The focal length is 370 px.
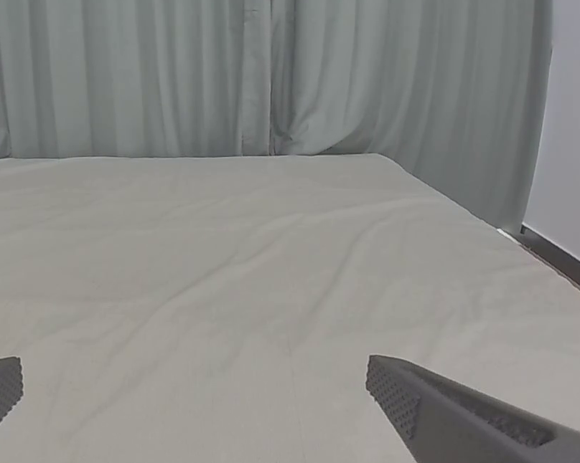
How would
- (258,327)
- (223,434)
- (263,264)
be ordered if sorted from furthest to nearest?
(263,264) > (258,327) > (223,434)

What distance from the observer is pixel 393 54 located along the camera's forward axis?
137.2 cm

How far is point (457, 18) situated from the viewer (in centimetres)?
133.4

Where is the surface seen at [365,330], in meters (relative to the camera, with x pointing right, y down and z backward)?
(0.114, 0.146, -0.562)

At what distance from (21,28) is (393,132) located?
61.41 inches

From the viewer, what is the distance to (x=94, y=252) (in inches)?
26.71

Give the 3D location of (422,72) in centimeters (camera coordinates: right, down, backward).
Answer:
(55.8, -61.7, -142.5)

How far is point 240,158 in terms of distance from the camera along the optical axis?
4.511ft

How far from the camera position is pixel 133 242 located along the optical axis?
0.735m

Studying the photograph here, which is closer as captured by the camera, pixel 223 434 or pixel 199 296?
pixel 223 434

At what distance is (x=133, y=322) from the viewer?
1.679 feet

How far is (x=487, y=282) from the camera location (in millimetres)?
710

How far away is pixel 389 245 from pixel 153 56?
1.050m

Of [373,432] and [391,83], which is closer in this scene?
[373,432]

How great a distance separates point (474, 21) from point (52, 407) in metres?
1.787

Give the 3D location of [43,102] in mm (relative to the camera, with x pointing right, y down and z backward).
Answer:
(-962, -502, -1194)

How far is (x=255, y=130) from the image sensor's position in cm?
140.5

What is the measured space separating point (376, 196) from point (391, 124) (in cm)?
54.0

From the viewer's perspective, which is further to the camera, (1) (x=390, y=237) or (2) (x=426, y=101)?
(2) (x=426, y=101)

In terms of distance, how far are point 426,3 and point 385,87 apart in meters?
0.373

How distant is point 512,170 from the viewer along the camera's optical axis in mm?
1664

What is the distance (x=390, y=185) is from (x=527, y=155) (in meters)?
0.924

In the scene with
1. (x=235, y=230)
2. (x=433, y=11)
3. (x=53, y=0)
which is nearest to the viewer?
(x=235, y=230)
